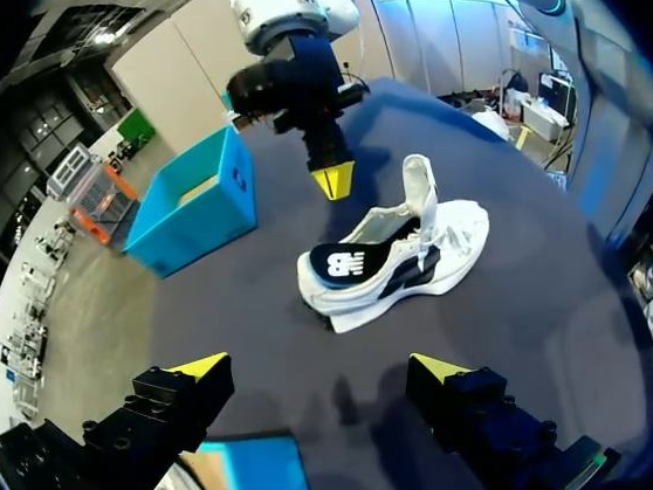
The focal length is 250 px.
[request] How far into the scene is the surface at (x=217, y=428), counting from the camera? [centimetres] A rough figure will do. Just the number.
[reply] 28
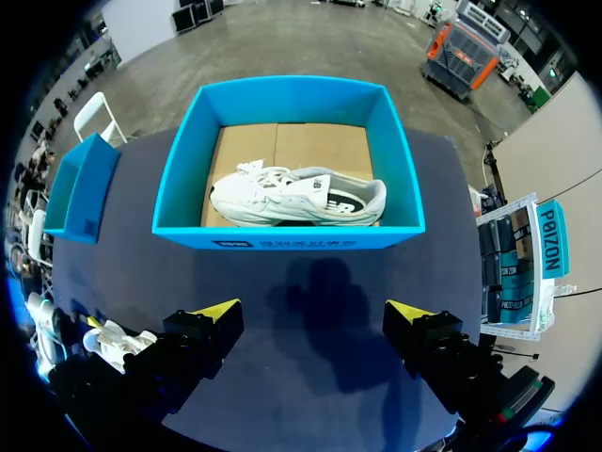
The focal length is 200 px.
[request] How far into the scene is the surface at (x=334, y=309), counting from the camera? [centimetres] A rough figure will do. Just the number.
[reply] 34
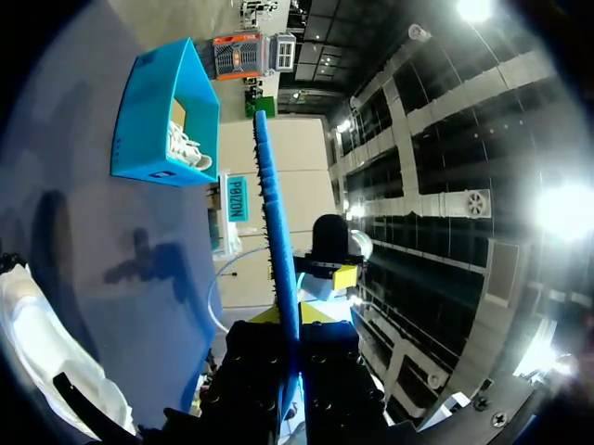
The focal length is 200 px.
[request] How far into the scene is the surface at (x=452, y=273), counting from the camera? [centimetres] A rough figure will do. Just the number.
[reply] 336
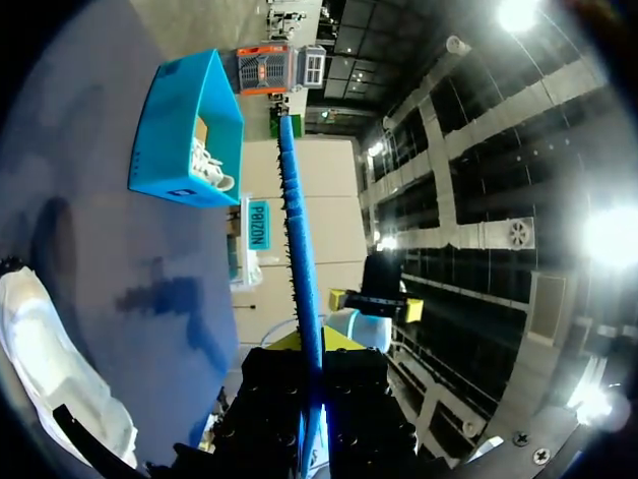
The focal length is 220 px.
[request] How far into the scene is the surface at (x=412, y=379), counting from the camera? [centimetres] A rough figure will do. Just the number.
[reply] 520
